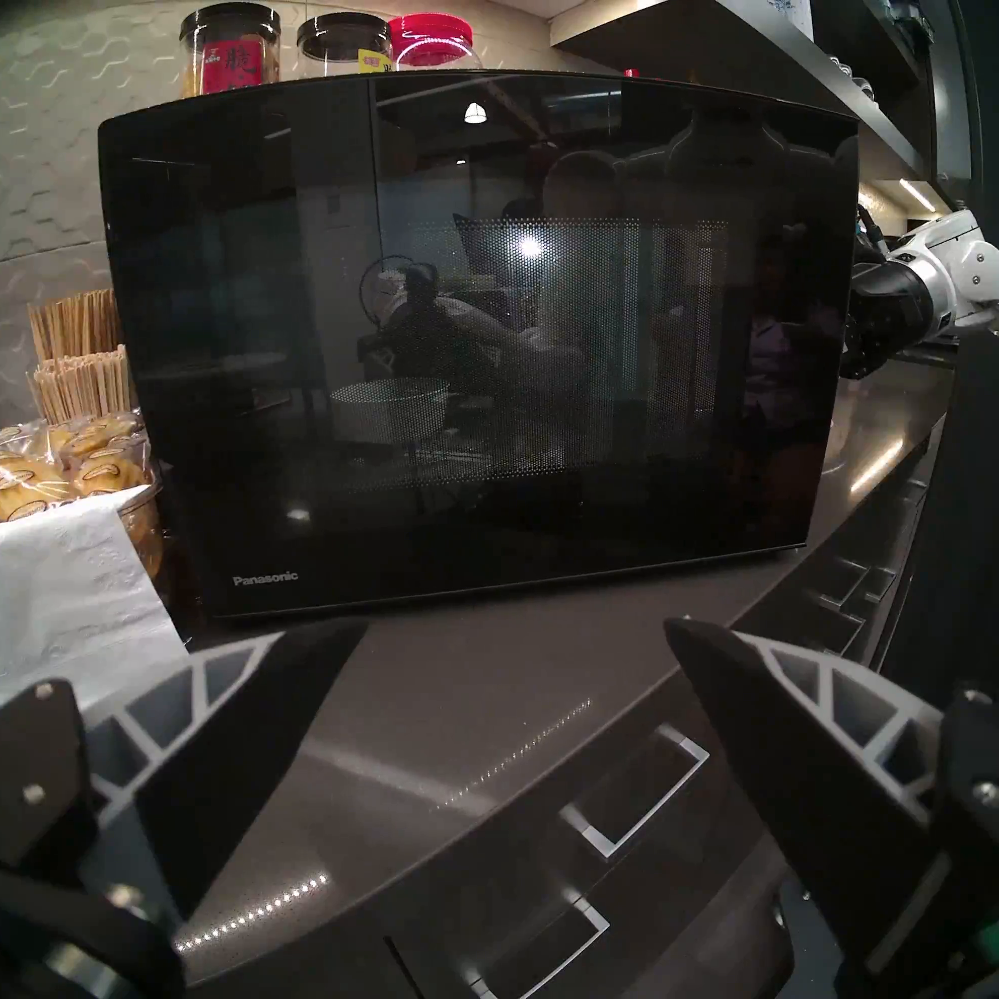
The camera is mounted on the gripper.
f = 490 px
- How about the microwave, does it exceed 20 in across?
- no
